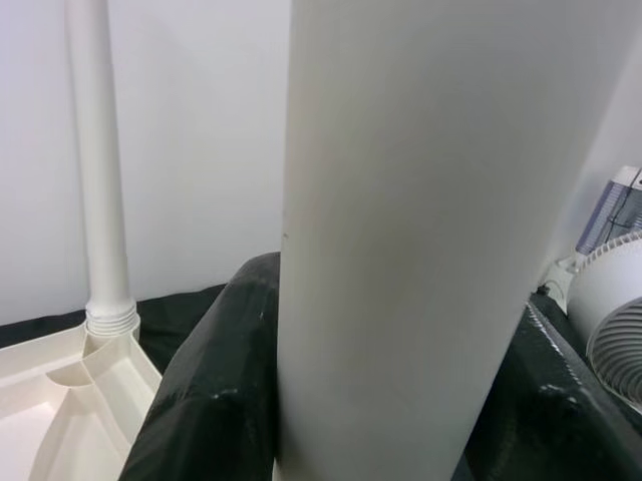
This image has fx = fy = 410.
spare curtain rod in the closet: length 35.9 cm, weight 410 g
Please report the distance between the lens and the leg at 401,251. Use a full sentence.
In camera coordinates, the leg at 401,251 has a depth of 2.3 inches.
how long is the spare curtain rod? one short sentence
the spare curtain rod is 35.9 cm long.
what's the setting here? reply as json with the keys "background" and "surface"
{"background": "plain pale wall", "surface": "covered in black material"}
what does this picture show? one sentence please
it's a close-up from a gripper with a large white cylindrical part filling the middle and more white plastic parts on either side.
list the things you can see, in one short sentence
there's a big white tube-like piece up close, a white upright leg in a white plastic base, a white round piece with a ribbed end, and black gripper fingers.
